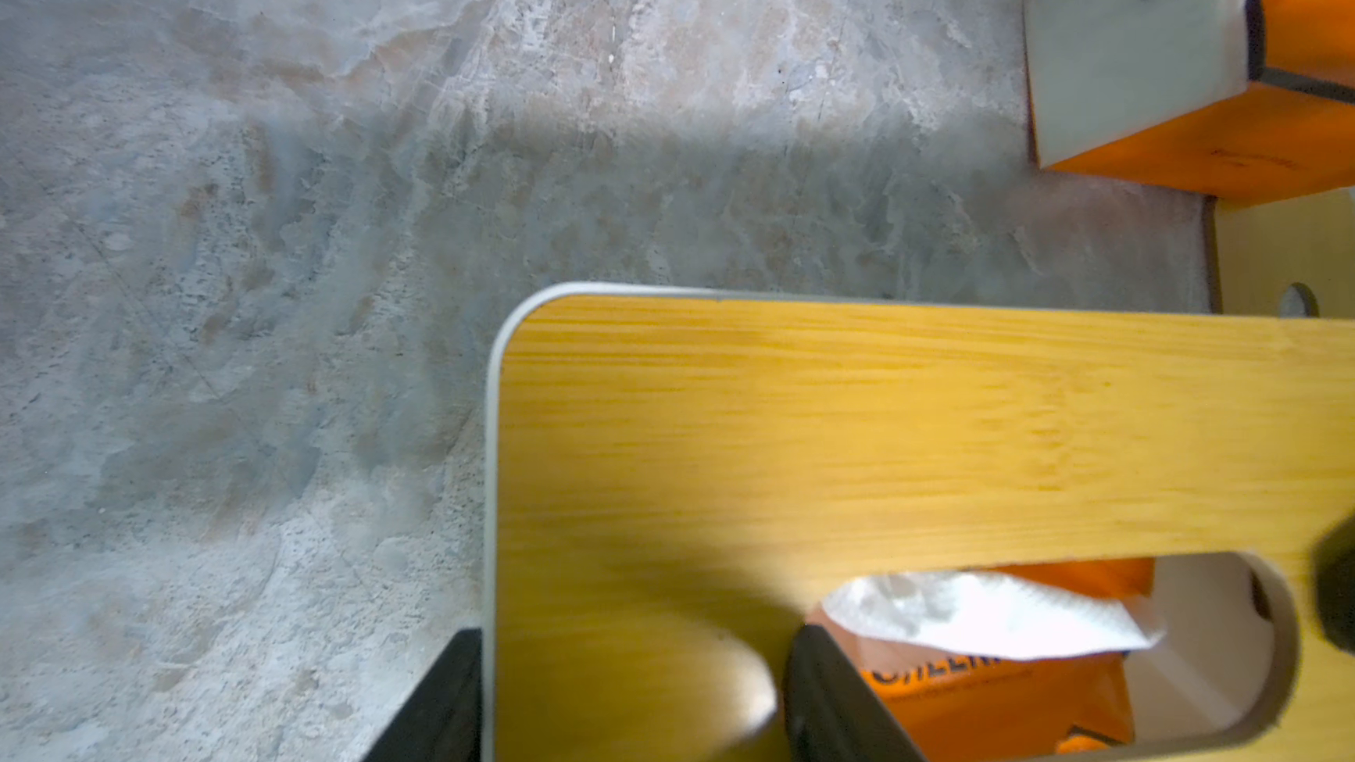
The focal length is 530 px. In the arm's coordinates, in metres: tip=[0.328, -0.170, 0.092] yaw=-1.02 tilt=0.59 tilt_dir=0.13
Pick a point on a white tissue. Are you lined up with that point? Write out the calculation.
White tissue: at (1000, 615)
Spot straight below the gripper: (640, 653)
Gap right in the image ≈ 0.082 m
Gap up in the image ≈ -0.002 m
Image right, in the arm's axes = (cos(yaw), sin(yaw)) = (cos(-1.02), sin(-1.02)) = (0.523, -0.852)
Image up, in the arm's axes = (-sin(yaw), cos(yaw)) = (0.852, 0.523)
Move = gap right × image right + gap up × image up = 0.082 × (0.523, -0.852) + (-0.002) × (0.852, 0.523) = (0.041, -0.071) m
Goal = tip + move = (0.328, -0.170) + (0.041, -0.071) = (0.369, -0.241) m
Length of the move = √(0.041² + (-0.071)²) = 0.082 m
Lined up (within 0.02 m)? 0.082 ≥ 0.02, so no
